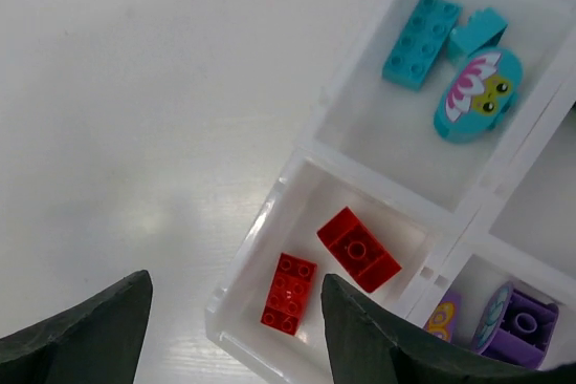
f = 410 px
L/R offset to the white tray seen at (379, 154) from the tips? right: 11.0 cm
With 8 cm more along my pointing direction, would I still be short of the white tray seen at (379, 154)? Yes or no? yes
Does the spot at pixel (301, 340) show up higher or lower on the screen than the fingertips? lower
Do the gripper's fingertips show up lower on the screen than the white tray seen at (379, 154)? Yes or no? yes
